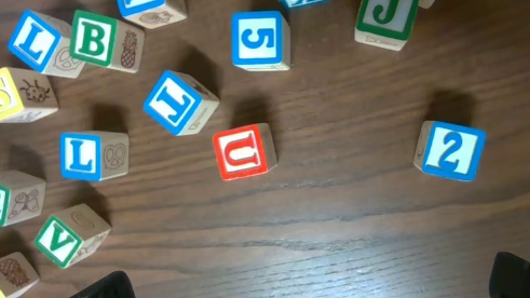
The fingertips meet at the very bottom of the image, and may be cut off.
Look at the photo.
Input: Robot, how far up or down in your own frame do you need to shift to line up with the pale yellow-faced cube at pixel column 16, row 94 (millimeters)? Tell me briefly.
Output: Approximately 19mm up.
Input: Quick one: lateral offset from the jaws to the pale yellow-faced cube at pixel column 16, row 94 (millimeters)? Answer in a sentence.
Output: It's 190mm left.
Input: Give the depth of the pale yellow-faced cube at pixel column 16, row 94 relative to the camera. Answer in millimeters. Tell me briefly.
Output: Roughly 230mm from the viewpoint.
